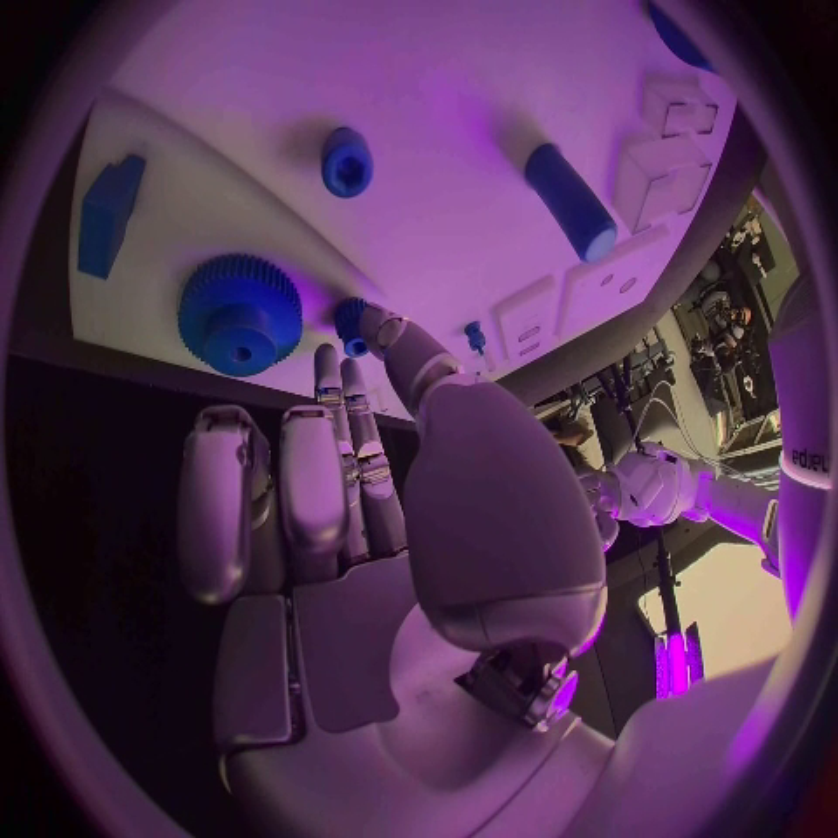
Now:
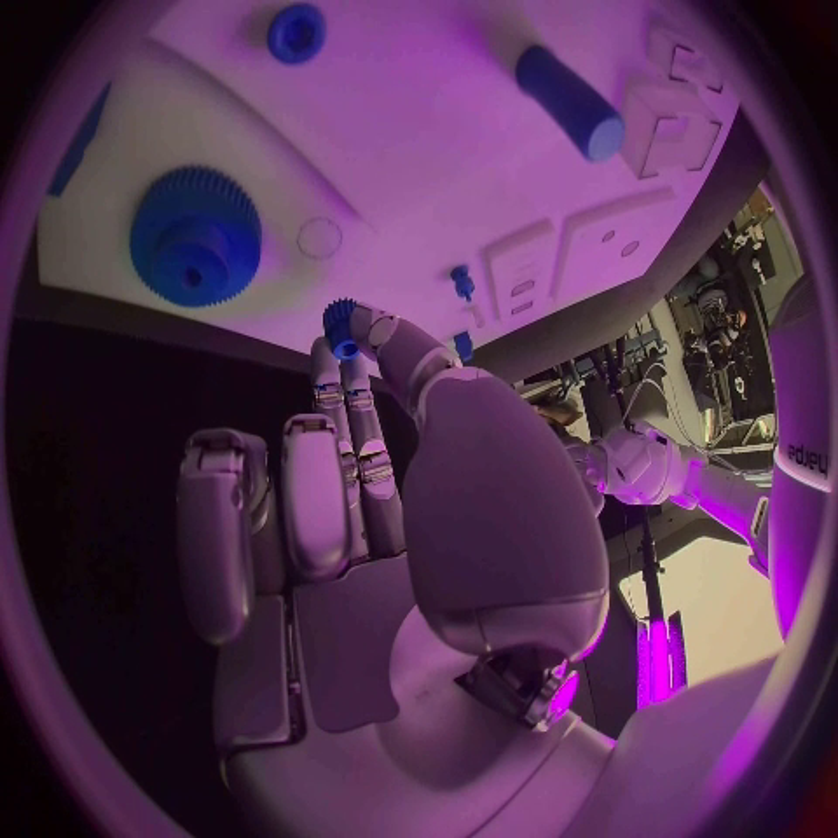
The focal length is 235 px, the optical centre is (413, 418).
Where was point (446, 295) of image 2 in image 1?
[460, 347]
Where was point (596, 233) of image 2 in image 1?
[595, 279]
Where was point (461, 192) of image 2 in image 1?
[474, 267]
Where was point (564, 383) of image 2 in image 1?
[574, 403]
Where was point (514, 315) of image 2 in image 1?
[522, 355]
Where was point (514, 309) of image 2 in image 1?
[522, 351]
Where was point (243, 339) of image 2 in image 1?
[276, 392]
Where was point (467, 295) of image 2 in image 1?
[479, 349]
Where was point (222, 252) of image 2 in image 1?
[270, 333]
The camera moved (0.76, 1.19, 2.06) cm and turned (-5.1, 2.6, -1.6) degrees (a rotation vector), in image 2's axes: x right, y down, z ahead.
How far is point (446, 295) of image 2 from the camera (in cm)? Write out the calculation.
In image 1: (460, 347)
Lens distortion: too large to triangulate
Depth ~ 18.4 cm
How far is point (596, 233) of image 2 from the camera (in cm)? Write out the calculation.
In image 1: (595, 279)
Lens distortion: too large to triangulate
Depth ~ 12.7 cm
